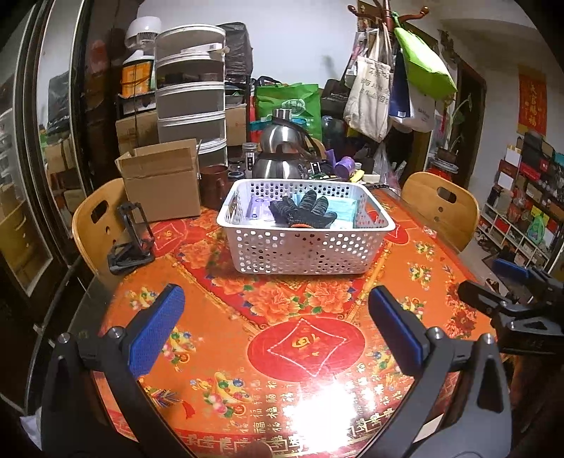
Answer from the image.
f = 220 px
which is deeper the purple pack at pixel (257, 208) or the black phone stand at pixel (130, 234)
The purple pack.
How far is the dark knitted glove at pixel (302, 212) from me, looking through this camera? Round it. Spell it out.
Forty-three centimetres.
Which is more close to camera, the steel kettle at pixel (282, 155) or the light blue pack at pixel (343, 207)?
The light blue pack.
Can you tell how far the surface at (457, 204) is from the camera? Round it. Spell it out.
Sixty-five centimetres.
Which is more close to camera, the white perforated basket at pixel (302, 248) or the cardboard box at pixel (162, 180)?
The white perforated basket.
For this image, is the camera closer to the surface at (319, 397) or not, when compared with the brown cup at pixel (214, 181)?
Yes.
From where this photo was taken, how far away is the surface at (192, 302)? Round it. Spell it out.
Thirty-four centimetres.
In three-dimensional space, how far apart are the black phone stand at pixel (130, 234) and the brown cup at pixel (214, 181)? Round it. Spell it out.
Twenty-eight centimetres.
